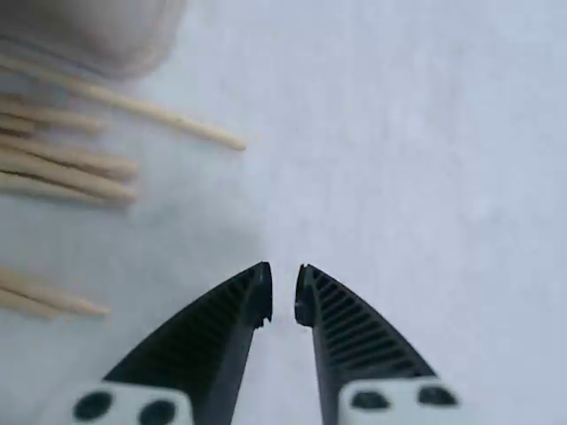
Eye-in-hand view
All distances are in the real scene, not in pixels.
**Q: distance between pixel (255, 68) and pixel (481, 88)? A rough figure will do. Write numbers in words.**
four inches

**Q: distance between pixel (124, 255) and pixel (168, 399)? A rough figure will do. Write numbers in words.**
four inches

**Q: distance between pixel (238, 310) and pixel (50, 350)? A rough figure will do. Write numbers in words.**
four inches

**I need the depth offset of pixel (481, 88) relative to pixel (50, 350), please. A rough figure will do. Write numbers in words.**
one inch

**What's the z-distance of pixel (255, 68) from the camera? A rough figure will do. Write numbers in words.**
seven inches

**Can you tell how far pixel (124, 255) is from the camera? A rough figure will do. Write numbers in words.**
six inches

